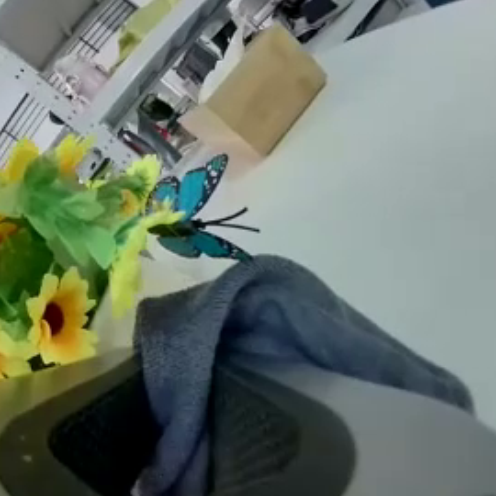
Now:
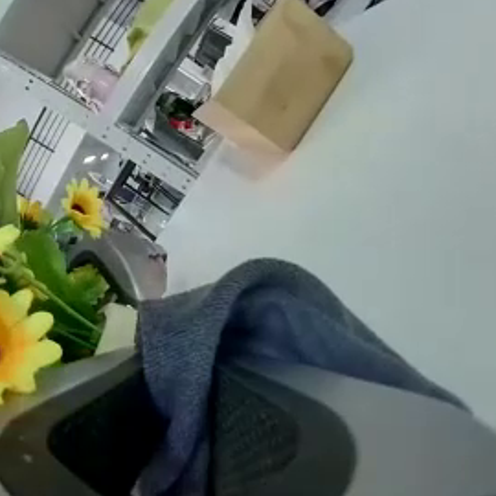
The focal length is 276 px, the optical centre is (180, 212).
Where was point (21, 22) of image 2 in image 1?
[17, 12]
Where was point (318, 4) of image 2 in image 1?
[302, 32]
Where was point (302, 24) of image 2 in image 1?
[285, 48]
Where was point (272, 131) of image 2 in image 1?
[253, 137]
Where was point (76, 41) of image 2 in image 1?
[66, 37]
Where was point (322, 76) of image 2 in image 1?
[297, 95]
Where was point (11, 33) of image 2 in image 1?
[7, 21]
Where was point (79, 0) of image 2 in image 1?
out of view
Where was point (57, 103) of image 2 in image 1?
[44, 96]
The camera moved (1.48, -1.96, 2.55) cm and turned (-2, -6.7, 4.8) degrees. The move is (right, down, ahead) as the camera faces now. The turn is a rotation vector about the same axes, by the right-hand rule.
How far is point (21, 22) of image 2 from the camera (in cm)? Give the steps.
Match in image 1: (17, 12)
Lens distortion: too large to triangulate
Estimated depth ≈ 67.1 cm
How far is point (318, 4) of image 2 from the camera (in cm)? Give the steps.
Match in image 1: (302, 32)
Lens distortion: too large to triangulate
Estimated depth ≈ 72.9 cm
